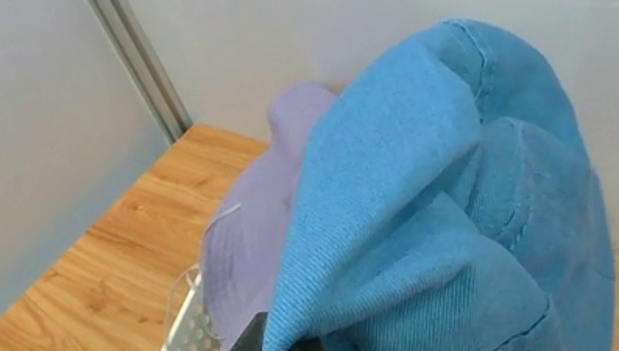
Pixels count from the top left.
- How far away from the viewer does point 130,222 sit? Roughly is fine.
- 0.80 m
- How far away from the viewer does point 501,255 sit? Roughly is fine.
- 0.14 m
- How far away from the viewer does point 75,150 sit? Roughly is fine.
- 0.82 m
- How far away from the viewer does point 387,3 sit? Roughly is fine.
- 0.56 m
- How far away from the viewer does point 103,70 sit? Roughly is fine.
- 0.83 m
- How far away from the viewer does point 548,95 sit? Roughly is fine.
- 0.18 m
